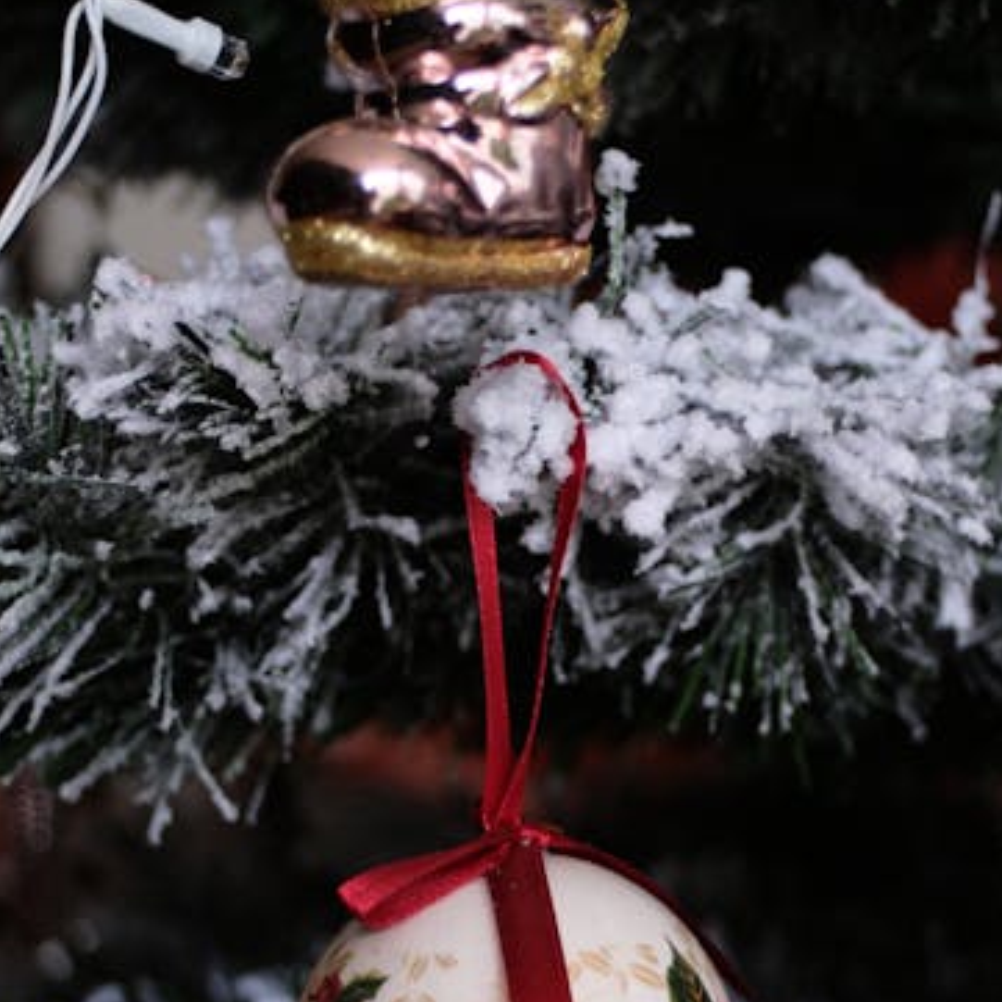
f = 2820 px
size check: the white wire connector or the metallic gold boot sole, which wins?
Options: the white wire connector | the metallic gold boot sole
the metallic gold boot sole
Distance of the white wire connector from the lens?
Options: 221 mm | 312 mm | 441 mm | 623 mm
441 mm
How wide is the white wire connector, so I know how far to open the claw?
6 mm
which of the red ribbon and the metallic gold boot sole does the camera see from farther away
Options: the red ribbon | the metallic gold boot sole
the red ribbon
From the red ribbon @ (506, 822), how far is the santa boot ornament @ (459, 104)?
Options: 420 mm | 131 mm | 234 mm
131 mm
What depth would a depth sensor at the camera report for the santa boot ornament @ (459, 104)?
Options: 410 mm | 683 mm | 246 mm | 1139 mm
410 mm
